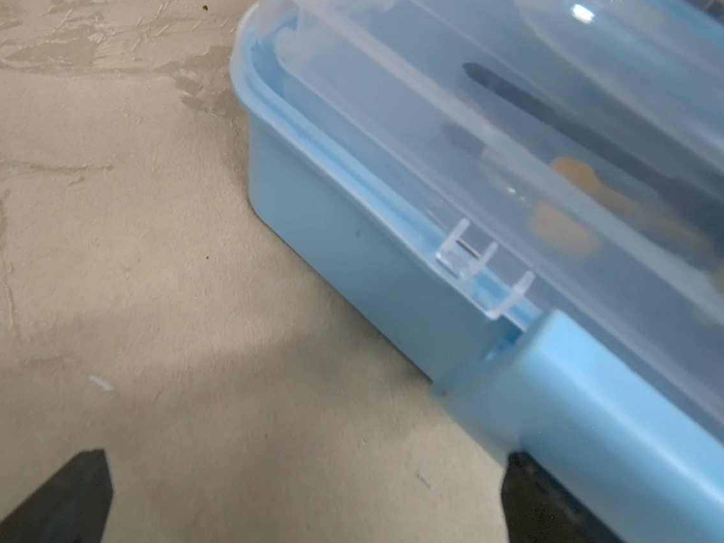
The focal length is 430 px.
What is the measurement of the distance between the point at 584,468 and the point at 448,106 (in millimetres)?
75

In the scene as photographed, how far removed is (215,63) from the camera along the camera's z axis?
0.22 m

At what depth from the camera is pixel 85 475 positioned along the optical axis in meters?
0.08

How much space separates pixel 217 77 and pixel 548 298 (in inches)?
7.45

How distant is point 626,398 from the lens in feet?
0.28

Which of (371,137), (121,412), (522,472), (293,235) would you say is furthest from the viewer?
(293,235)

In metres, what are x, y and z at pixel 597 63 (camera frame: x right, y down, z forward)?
(0.042, -0.036, 0.082)

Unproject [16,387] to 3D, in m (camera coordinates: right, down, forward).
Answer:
(-0.119, 0.038, 0.137)

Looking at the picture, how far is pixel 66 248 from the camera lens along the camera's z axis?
0.16 metres

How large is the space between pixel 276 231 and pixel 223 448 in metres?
0.08

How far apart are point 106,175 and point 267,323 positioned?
96mm

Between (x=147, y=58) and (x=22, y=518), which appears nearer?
(x=22, y=518)

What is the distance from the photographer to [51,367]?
14.2cm

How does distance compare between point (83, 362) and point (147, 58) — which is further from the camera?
point (147, 58)

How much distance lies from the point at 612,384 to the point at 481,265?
0.121ft

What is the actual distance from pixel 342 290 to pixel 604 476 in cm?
10.6

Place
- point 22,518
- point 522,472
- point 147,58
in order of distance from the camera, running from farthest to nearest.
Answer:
point 147,58 > point 522,472 > point 22,518

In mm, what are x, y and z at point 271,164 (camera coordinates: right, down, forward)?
(-33, -36, 147)

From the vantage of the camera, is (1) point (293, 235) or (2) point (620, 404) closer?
(2) point (620, 404)

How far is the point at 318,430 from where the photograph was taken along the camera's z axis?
16.0 centimetres

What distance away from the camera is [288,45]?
0.396 ft

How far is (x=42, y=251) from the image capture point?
0.512ft

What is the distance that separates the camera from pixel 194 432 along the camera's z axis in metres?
0.15
